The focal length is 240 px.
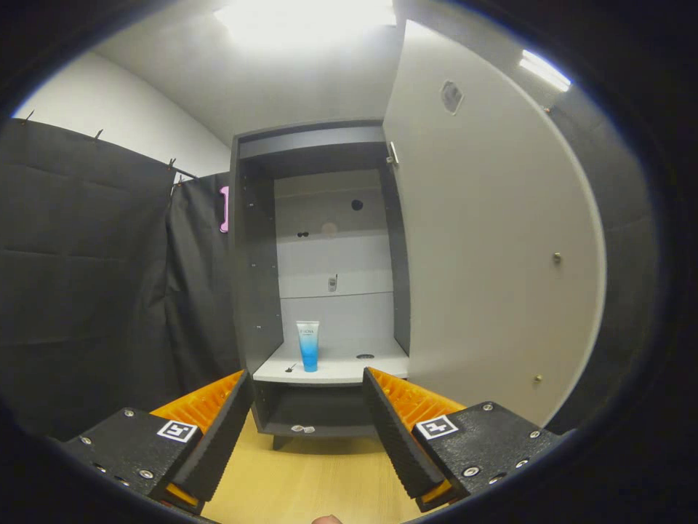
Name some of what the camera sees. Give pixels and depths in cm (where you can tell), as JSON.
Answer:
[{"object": "tube", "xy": [308, 346], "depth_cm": 45.4}, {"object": "shelf", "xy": [341, 371], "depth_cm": 44.2}, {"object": "cabinet", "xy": [254, 291], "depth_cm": 49.5}, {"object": "wooden floor", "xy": [305, 480]}]

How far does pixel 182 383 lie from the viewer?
2.554 feet

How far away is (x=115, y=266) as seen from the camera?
59.6 cm

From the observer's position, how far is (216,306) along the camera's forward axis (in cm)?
89.0

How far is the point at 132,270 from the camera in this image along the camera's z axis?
2.265ft

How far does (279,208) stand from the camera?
2.273ft

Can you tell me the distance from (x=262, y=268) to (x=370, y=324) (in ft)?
1.196

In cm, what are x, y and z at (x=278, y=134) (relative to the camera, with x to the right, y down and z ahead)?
(-14.4, -33.2, 44.7)

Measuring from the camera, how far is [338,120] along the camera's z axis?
1.432 ft

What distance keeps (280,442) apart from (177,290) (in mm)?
846

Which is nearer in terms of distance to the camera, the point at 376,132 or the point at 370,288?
the point at 376,132

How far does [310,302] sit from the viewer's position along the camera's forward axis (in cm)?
68.8

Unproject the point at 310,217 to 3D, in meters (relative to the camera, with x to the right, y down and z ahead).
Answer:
(-0.113, -0.154, 0.695)

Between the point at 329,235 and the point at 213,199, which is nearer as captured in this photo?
the point at 329,235

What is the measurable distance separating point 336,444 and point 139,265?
108.5 centimetres

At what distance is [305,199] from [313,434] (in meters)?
0.732

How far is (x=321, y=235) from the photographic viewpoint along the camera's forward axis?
69.5 centimetres
